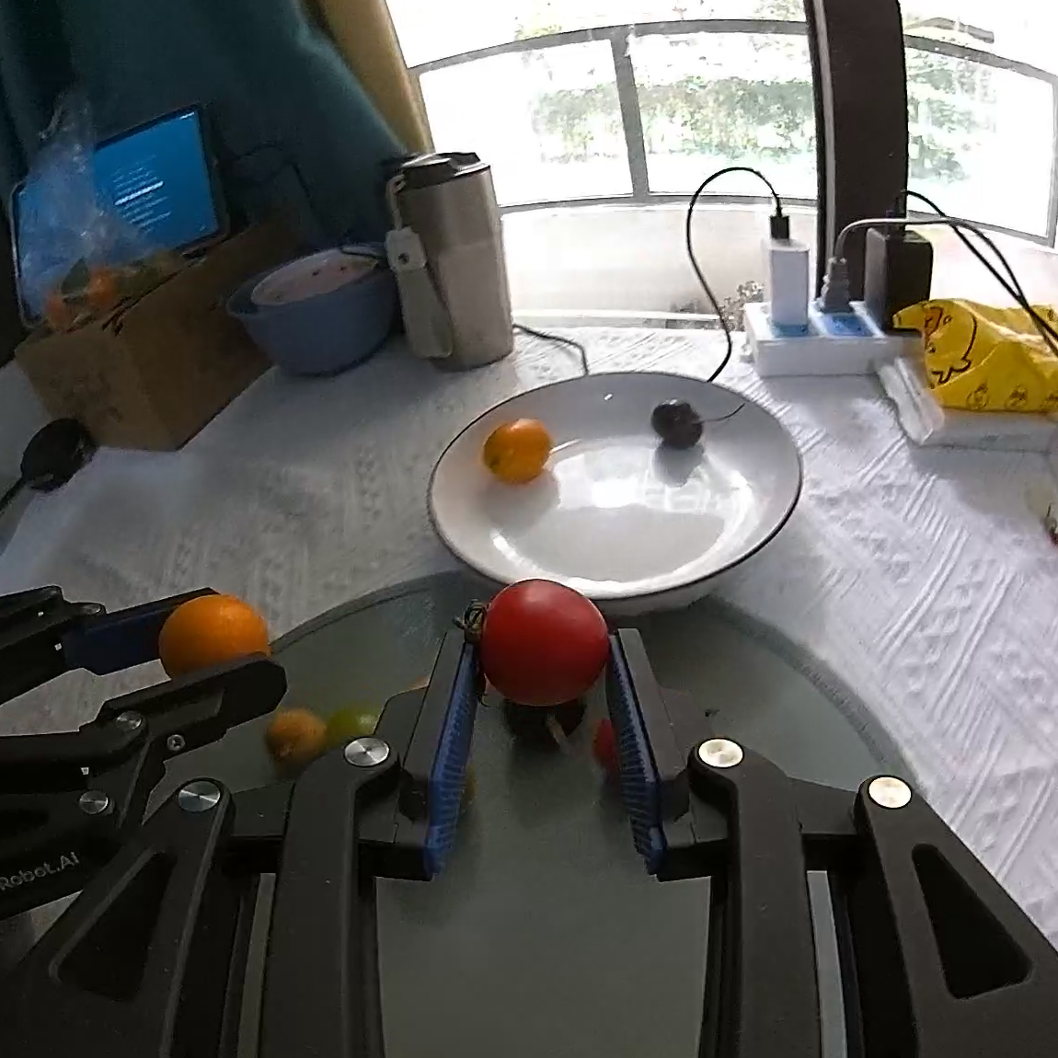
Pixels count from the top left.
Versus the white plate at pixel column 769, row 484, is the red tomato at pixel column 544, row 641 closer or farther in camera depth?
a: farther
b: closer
b: closer
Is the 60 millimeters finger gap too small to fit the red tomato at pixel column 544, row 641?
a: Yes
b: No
b: No
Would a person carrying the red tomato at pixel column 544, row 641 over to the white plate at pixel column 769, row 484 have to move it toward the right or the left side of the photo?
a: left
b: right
b: right
